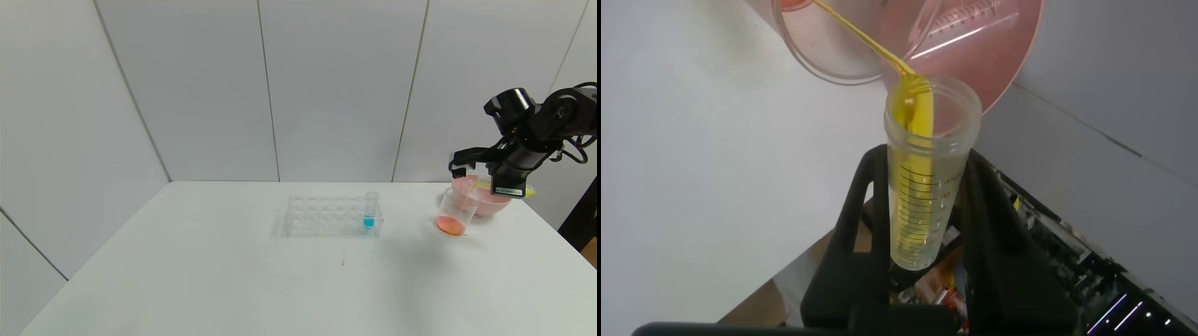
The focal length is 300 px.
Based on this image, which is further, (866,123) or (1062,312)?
(866,123)

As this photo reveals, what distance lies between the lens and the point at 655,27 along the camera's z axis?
0.545 ft

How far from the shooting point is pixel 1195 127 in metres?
0.28

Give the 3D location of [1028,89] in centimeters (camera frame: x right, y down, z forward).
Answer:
(18.9, -11.7, 43.4)

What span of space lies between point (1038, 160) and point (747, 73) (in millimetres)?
503

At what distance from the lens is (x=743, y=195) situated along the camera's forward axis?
0.28 m

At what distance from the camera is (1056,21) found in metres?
0.32

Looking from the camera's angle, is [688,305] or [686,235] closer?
[686,235]

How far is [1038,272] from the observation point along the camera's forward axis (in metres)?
0.08

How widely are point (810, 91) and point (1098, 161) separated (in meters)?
0.39

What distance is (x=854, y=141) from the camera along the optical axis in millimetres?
318

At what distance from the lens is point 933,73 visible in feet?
0.99

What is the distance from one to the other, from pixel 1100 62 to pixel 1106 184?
0.674 feet

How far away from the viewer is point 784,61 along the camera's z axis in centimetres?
22.1

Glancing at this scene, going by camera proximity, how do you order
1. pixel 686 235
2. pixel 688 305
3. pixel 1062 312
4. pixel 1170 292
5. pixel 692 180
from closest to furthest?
1. pixel 1062 312
2. pixel 692 180
3. pixel 686 235
4. pixel 688 305
5. pixel 1170 292

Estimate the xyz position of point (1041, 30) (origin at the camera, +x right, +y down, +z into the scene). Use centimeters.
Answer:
(16.5, -16.0, 34.2)

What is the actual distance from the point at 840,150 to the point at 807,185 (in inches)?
1.97

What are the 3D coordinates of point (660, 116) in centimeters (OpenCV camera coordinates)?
(-15.4, -3.5, 19.5)

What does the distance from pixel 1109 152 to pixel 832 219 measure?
364 mm

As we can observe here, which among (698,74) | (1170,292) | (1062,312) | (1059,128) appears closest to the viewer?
(1062,312)

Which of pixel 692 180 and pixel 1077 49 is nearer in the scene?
pixel 692 180

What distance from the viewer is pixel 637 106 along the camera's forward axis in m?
0.18

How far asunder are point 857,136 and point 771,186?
97mm
